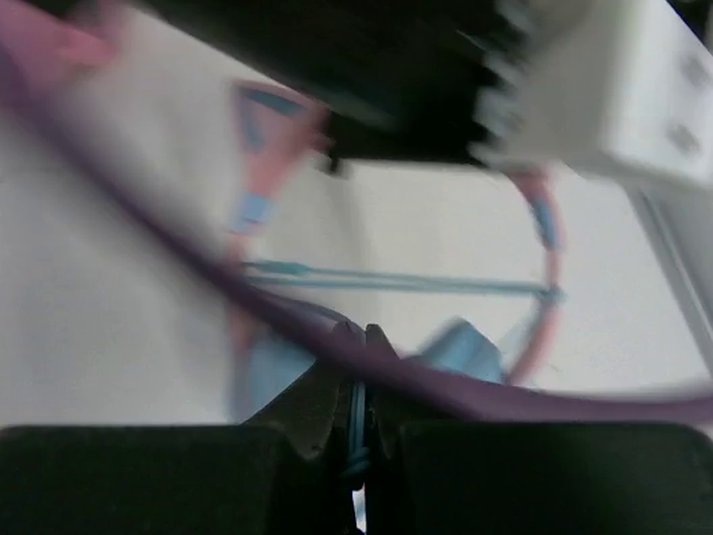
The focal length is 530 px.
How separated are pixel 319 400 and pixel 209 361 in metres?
0.334

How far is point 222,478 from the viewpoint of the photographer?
32 mm

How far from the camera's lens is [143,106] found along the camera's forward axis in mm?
429

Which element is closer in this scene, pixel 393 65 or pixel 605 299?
pixel 393 65

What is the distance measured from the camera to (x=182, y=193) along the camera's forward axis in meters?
0.424

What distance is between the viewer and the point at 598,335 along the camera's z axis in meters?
0.523

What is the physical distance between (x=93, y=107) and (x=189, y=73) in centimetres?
8.3

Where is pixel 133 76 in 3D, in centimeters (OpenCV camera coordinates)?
(-18.6, -15.9, 43.2)

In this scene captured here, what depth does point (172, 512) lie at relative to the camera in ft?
0.100

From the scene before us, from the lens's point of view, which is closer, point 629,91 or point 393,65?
point 629,91

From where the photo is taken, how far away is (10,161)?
1.273 ft

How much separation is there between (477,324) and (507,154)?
312mm

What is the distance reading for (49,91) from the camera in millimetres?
407

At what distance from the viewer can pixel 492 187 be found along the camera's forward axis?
0.524 metres

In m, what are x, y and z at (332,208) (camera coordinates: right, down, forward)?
(-0.022, -0.051, 0.463)

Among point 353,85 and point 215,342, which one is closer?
point 353,85

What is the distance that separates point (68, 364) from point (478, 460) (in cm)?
40.3
